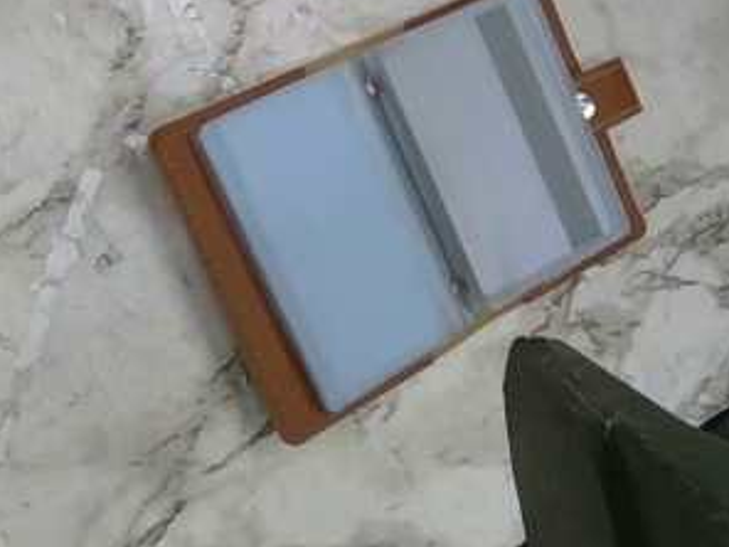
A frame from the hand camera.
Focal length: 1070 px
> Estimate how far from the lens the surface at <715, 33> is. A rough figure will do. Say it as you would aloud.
four hundred twelve millimetres
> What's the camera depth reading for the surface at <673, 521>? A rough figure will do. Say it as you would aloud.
ninety-two millimetres
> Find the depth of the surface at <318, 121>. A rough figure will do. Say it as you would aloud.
three hundred thirty-one millimetres
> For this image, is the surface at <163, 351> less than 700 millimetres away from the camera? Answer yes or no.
yes
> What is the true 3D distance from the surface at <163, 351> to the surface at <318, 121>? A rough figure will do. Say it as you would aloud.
eighty-five millimetres
